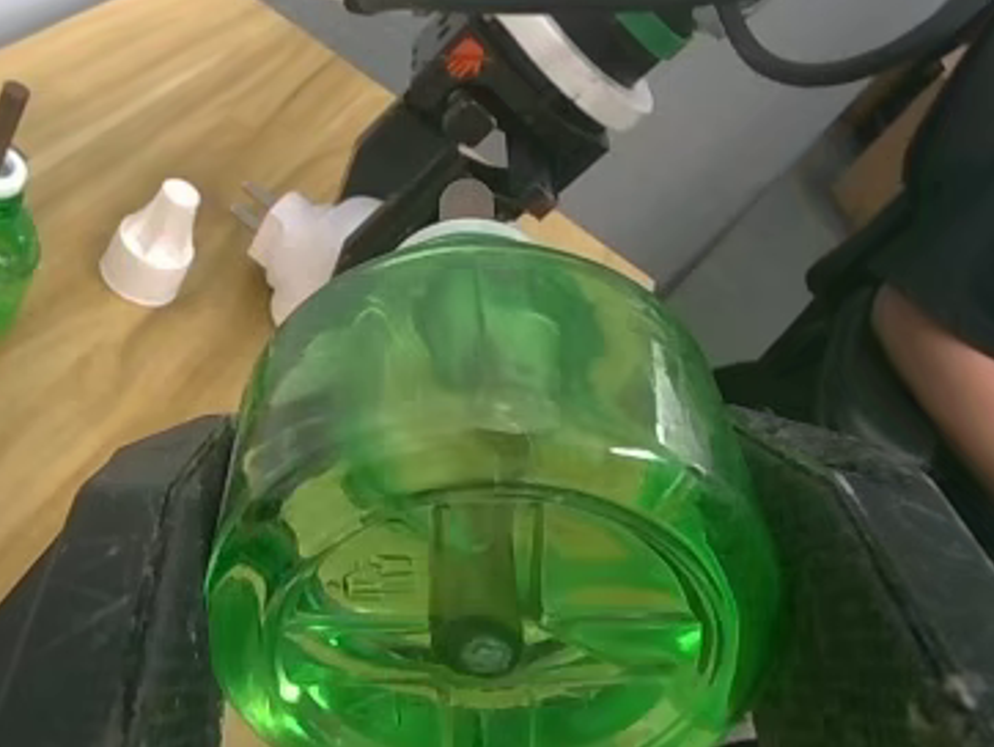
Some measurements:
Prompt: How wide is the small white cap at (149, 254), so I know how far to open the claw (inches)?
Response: That'd be about 0.9in.

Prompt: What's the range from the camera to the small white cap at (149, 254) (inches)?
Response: Somewhere near 13.0in.

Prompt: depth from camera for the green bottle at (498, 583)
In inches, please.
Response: Around 3.1in.

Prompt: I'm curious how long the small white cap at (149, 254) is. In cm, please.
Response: It's about 4.0cm long.

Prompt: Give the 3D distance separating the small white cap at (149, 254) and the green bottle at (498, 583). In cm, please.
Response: That's roughly 26.7cm.

